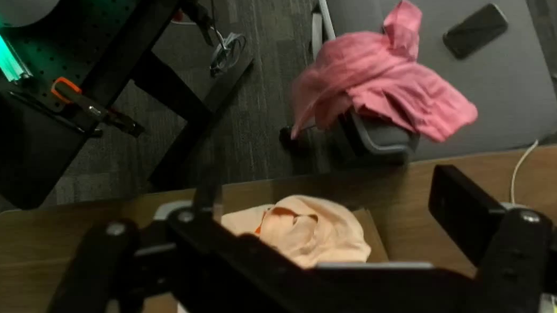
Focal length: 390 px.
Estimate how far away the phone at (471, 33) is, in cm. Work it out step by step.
Real size ~ 16.1 cm
Edge pixels: (449, 49), (502, 13)
Apparent size = sqrt((502 - 449)**2 + (49 - 13)**2) = 64 px
Distance = focal length * real size / apparent size = 390 * 16.1 / 64 = 98.1 cm
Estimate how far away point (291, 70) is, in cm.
157.9
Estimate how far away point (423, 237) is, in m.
0.767
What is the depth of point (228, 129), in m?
1.553
